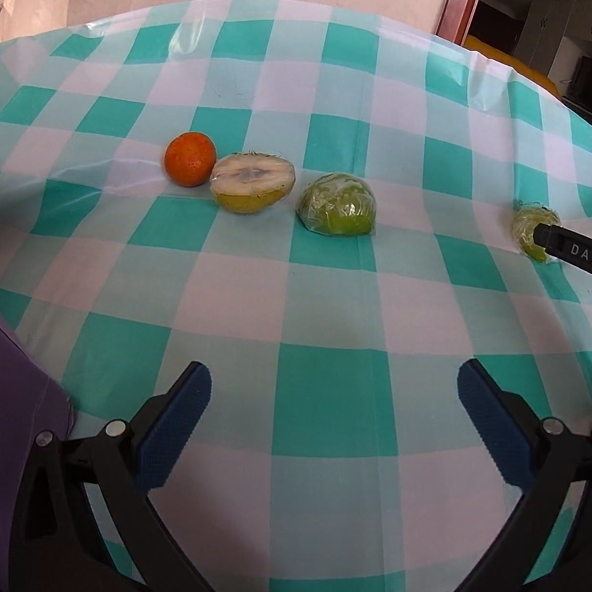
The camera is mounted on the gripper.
(1) A vertical partition drawn in the image halfway between the green fruit seen at (337,204) and the cut pale half fruit seen at (248,182) splits the picture in two. Which part holds the cut pale half fruit seen at (248,182): right or left?
Solution: left
(2) Tallying items from right to left across the image, does the green fruit seen at (337,204) get tallied before the cut pale half fruit seen at (248,182)?
Solution: yes
